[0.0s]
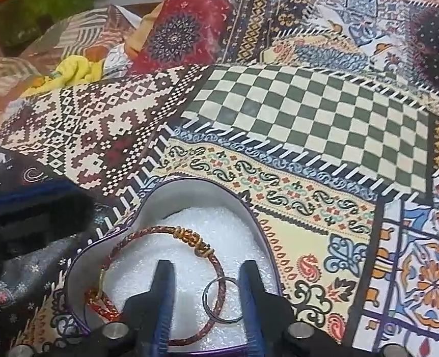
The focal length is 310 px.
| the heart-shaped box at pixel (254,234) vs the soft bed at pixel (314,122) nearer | the heart-shaped box |
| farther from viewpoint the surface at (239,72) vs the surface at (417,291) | the surface at (239,72) |
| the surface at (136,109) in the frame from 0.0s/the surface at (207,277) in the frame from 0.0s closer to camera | the surface at (207,277) in the frame from 0.0s |
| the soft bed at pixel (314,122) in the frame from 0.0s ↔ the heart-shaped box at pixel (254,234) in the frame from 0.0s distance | 0.131m |
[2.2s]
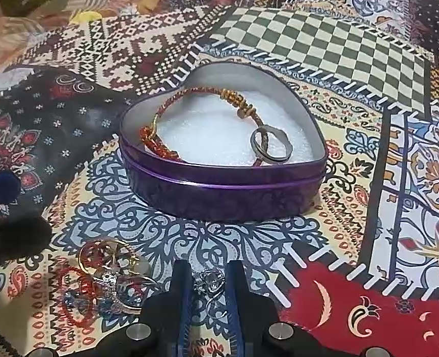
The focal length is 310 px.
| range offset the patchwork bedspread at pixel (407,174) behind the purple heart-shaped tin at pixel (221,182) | 0.046m |
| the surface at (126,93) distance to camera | 0.243m |
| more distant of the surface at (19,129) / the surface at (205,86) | the surface at (19,129) |
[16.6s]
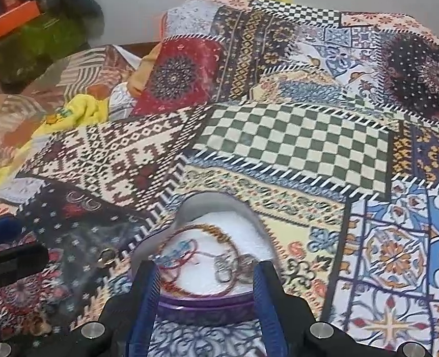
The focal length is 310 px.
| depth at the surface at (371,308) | 0.198m |
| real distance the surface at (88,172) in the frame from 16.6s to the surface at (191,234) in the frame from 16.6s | 0.183m |
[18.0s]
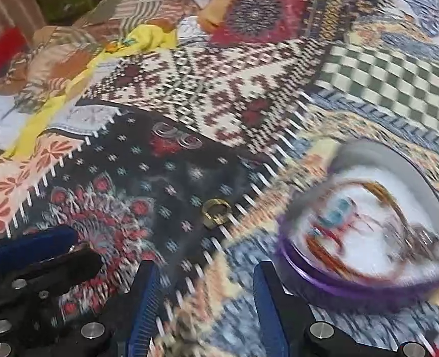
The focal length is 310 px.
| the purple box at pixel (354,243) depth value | 0.145m |
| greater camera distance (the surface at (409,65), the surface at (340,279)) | the surface at (409,65) |
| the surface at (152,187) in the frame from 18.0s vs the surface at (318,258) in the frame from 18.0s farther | the surface at (152,187) in the frame from 18.0s |
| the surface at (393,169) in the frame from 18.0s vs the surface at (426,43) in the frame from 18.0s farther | the surface at (426,43) in the frame from 18.0s |
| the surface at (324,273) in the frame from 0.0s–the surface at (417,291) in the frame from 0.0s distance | 0.062m |
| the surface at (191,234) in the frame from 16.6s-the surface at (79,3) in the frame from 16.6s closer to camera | the surface at (191,234) in the frame from 16.6s |
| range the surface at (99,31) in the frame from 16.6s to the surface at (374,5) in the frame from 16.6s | 1.480m |
